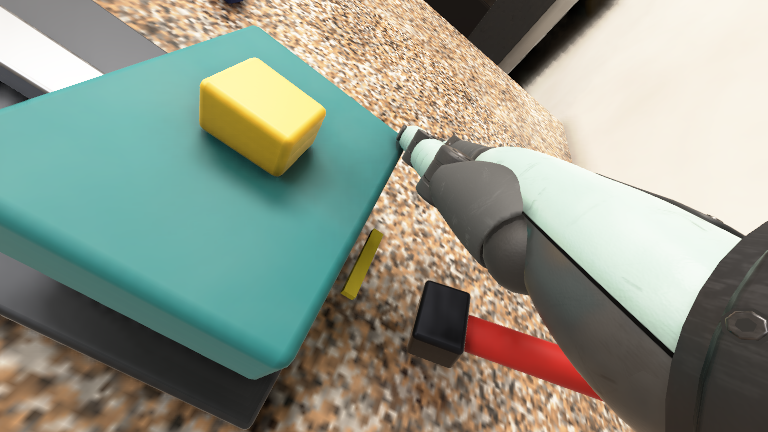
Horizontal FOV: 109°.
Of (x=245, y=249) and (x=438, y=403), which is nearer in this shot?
(x=245, y=249)

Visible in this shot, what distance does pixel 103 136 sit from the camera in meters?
0.087

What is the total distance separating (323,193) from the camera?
0.390 feet

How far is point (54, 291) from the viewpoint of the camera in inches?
4.60

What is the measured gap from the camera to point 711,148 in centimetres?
39.0

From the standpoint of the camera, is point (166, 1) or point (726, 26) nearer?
point (166, 1)

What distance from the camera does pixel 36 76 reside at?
13.7 centimetres

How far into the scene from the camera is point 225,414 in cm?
12.5

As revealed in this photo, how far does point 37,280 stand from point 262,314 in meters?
0.112

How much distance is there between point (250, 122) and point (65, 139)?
5.1 cm

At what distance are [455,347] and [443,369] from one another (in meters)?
0.069

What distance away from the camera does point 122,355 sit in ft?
0.385

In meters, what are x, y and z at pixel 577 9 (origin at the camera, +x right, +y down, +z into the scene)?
(0.831, -0.887, 1.196)

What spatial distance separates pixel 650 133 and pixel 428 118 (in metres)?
0.423

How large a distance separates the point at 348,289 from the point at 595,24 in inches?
50.92

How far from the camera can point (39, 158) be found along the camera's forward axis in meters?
0.076

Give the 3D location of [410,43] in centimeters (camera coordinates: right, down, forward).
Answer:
(4.7, -30.7, 49.5)

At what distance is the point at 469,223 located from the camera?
0.083 metres

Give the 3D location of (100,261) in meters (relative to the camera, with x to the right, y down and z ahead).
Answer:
(-0.074, 0.012, 0.072)

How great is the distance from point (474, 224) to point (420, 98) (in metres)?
0.372

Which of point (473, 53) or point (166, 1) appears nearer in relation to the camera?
point (166, 1)

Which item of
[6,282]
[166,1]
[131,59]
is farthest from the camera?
[166,1]

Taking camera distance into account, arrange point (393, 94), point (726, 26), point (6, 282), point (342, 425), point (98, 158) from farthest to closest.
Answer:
1. point (726, 26)
2. point (393, 94)
3. point (342, 425)
4. point (6, 282)
5. point (98, 158)
